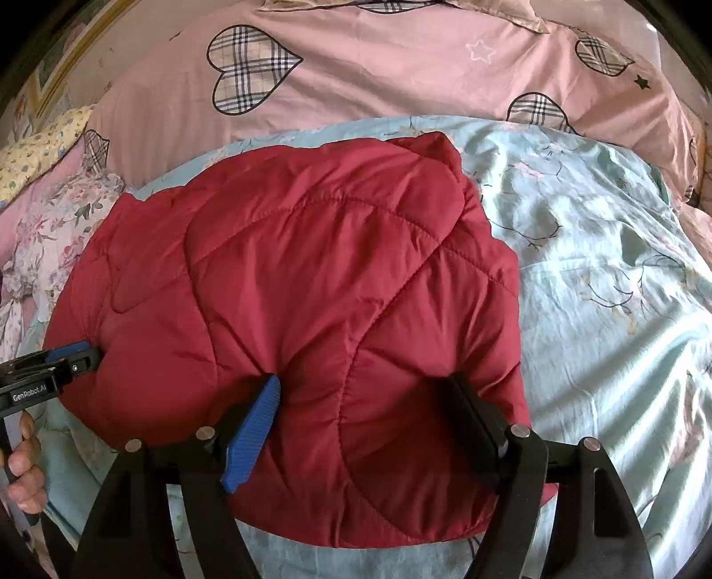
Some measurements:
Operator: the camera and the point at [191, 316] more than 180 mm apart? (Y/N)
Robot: N
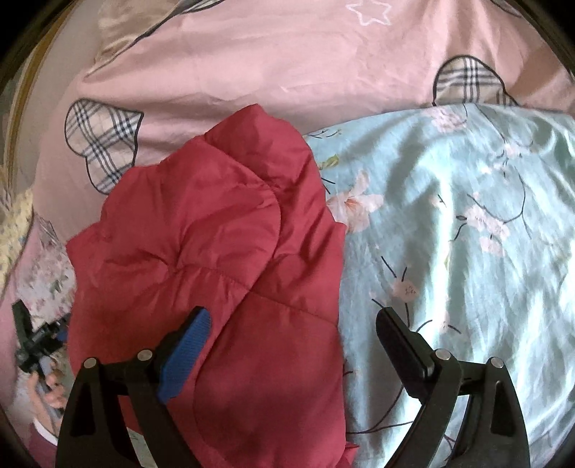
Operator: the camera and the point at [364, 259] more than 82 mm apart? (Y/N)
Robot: Y
